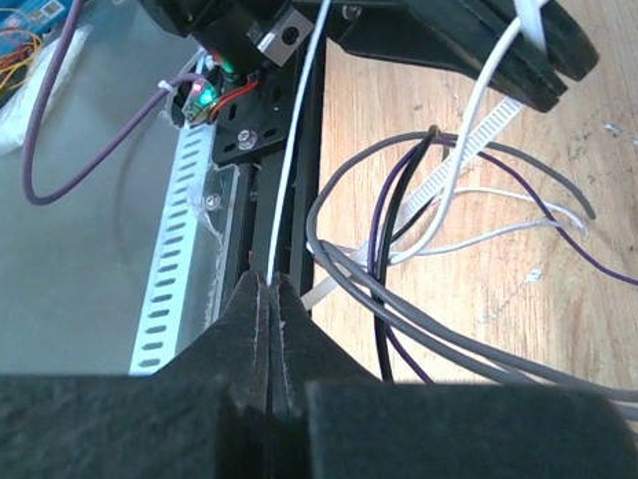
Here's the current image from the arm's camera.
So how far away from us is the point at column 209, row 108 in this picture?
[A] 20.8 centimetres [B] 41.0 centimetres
[B] 41.0 centimetres
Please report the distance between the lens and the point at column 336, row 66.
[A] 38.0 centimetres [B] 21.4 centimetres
[A] 38.0 centimetres
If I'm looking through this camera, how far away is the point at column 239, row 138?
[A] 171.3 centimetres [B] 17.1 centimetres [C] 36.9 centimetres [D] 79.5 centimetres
[C] 36.9 centimetres
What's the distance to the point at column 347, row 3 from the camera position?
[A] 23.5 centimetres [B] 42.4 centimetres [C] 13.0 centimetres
[C] 13.0 centimetres
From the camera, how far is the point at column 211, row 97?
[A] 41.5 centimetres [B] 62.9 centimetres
[A] 41.5 centimetres
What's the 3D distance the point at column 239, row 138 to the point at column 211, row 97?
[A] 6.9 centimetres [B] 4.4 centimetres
[A] 6.9 centimetres
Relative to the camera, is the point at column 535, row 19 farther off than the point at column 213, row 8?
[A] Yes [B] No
[B] No
